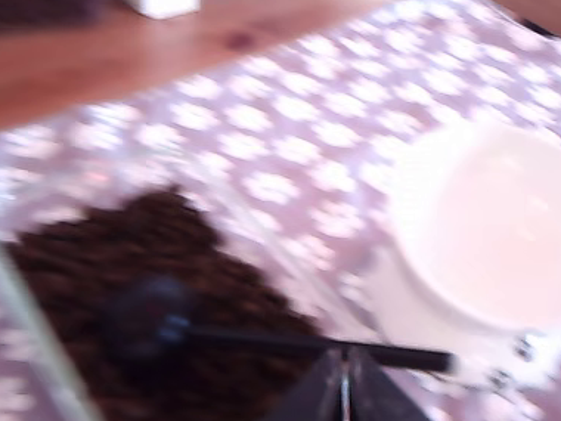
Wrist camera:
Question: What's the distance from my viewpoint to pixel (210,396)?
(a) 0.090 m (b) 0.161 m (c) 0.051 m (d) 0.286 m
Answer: (d) 0.286 m

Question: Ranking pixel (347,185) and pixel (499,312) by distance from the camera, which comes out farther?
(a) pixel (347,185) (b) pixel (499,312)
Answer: (a) pixel (347,185)

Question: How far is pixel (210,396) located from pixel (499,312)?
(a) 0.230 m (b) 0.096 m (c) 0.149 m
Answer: (c) 0.149 m

